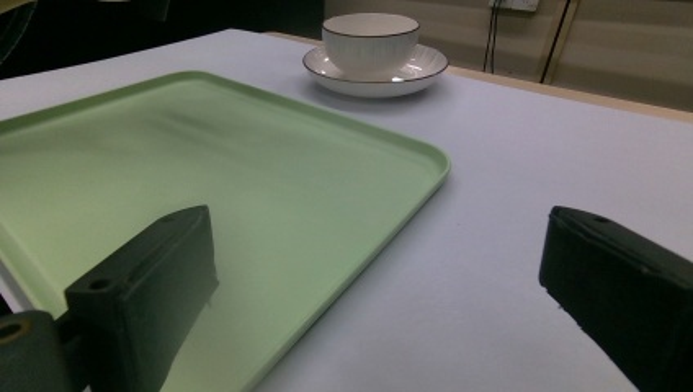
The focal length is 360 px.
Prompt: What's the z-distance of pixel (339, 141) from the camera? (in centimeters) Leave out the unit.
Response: 32.7

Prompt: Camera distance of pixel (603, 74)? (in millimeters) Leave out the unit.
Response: 1282

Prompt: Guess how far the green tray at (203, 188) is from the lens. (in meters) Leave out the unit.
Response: 0.272

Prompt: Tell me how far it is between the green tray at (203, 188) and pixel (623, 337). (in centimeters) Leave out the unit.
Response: 26.2

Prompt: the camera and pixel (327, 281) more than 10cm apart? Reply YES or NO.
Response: YES

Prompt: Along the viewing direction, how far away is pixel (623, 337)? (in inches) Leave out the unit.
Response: 2.8

